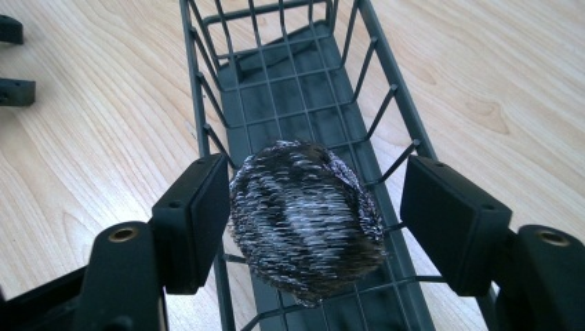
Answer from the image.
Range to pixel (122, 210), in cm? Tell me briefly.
It's 21.7cm away.
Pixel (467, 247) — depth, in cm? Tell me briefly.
Looks like 7.1cm.
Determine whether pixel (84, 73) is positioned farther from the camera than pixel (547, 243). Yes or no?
yes
